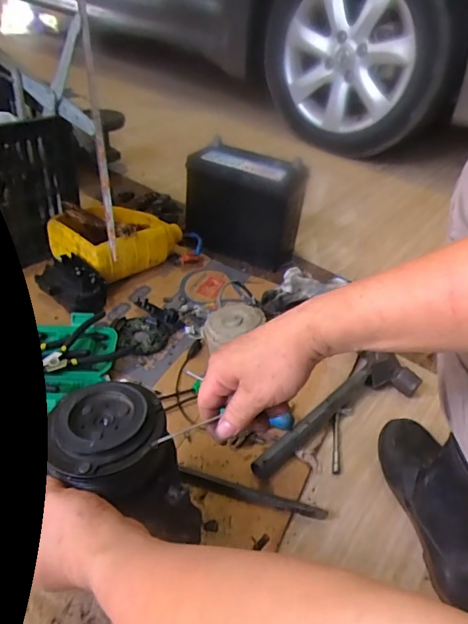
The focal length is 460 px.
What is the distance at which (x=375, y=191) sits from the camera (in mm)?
1427

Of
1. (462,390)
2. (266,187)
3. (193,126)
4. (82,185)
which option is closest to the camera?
(462,390)

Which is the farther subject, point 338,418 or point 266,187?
point 266,187

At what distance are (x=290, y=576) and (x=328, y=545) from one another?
1.432 ft

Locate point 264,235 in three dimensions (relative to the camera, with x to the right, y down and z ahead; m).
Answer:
(0.067, -0.170, 1.024)

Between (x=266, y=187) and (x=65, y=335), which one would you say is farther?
(x=266, y=187)

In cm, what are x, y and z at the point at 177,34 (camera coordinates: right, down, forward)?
(-22.0, -109.1, 180.3)

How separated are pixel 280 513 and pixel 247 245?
604 mm

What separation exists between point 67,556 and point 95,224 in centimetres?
65.9

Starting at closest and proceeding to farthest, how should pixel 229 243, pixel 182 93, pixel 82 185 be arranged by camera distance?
pixel 229 243, pixel 82 185, pixel 182 93

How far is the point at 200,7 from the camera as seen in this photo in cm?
187.1

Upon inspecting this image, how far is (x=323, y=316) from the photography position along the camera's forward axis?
1.150 ft

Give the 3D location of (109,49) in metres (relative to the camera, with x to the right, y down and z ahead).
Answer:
(-0.507, -1.072, 1.876)

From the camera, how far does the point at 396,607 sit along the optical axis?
0.476 ft

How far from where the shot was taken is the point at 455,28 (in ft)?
4.895

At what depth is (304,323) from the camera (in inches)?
13.97

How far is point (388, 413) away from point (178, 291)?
43.8 cm

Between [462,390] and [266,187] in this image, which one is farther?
[266,187]

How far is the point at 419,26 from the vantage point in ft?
4.535

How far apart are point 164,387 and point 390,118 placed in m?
1.273

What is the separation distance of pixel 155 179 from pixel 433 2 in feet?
3.247

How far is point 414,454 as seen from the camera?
1.991 feet

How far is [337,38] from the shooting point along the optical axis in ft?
4.719
